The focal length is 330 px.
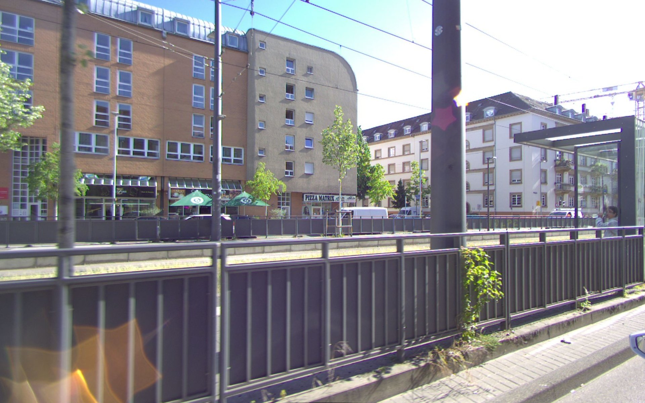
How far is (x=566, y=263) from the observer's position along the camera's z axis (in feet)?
13.1

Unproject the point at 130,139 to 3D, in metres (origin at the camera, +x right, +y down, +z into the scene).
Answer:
(-17.19, -5.44, 29.19)

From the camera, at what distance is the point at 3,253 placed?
8007 mm

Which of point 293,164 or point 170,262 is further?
point 293,164

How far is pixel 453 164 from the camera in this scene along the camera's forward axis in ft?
11.3

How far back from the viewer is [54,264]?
8417 mm

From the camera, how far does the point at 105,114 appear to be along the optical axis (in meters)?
29.9

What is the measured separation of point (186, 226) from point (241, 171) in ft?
70.6

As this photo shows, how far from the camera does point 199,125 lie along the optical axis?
111ft

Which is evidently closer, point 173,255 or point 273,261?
point 273,261

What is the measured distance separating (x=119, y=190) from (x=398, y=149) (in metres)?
47.6

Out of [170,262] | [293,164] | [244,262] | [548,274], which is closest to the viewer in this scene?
[548,274]

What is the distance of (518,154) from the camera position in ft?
152

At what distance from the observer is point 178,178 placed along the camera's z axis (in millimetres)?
31767

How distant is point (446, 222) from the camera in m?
3.37

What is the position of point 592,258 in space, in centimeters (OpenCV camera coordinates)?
(354, 69, 438)

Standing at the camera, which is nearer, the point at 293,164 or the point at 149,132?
the point at 149,132

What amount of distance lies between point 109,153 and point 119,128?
2.27 m

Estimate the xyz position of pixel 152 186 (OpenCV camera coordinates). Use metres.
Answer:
(-15.35, -1.52, 29.42)

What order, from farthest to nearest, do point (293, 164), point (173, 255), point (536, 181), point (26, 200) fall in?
point (536, 181), point (293, 164), point (26, 200), point (173, 255)

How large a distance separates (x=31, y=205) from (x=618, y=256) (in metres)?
39.9

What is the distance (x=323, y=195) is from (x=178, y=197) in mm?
16481

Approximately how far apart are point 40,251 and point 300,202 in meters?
30.1
